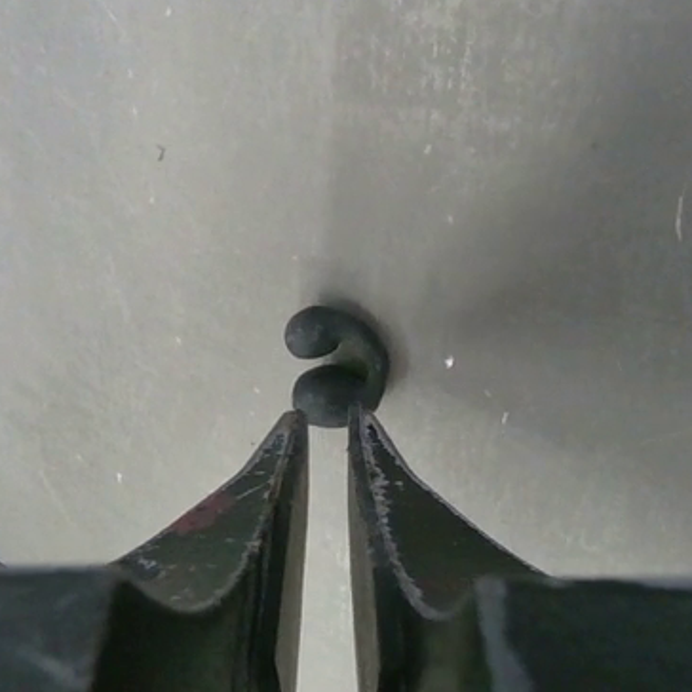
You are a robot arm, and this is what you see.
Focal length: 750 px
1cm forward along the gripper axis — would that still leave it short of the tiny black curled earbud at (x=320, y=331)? yes
